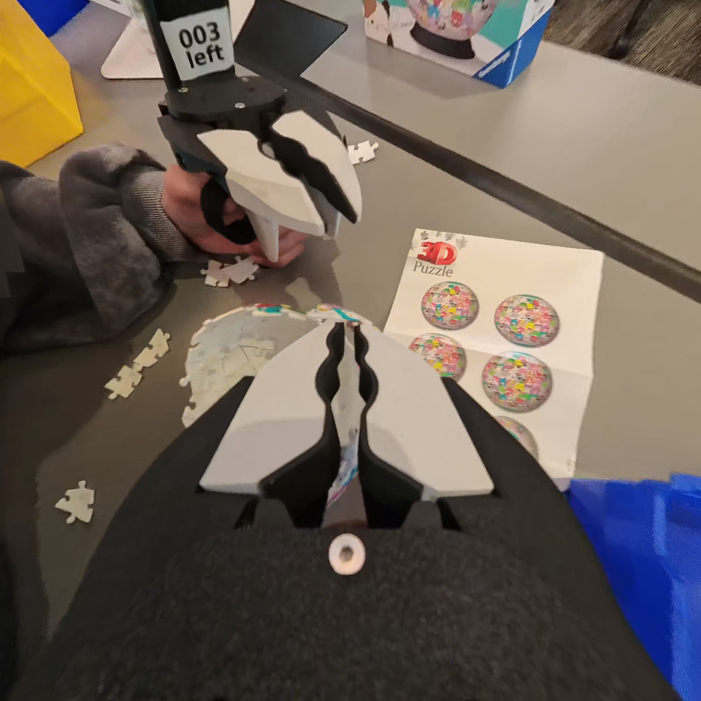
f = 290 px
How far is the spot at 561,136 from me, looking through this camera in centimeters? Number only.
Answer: 26.8
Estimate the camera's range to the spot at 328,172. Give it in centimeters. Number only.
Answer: 14.8
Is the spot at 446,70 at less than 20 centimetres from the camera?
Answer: No
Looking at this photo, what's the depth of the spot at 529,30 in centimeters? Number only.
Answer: 26.0
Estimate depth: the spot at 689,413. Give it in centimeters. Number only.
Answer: 19.2
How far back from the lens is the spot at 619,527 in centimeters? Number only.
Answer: 13.3
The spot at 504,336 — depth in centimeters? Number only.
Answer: 22.9
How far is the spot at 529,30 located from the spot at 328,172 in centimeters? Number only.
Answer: 28.0
